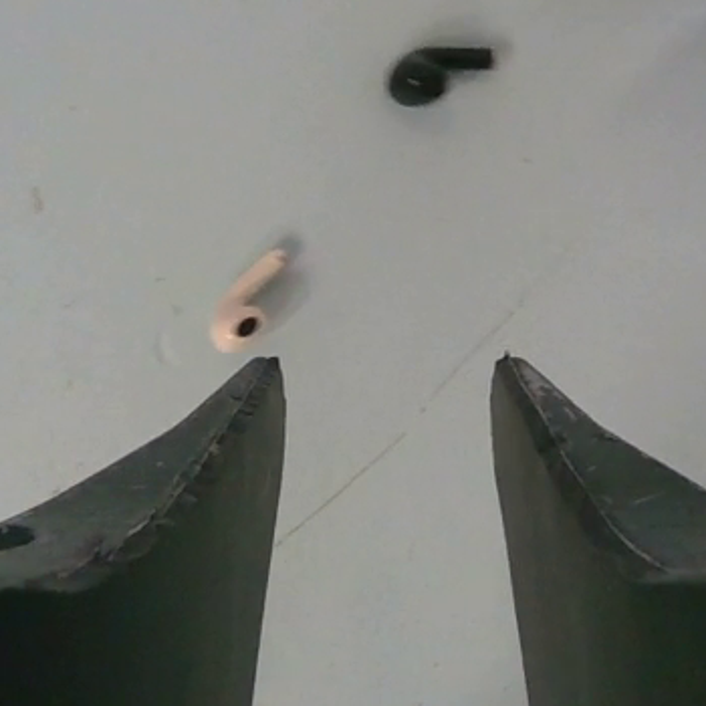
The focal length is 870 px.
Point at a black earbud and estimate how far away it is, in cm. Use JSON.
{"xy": [422, 71], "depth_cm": 23.0}
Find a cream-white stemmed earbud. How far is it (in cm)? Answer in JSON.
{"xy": [237, 321], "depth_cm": 24.7}
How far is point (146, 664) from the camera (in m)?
0.062
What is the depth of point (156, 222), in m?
0.244
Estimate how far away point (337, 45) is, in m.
0.240
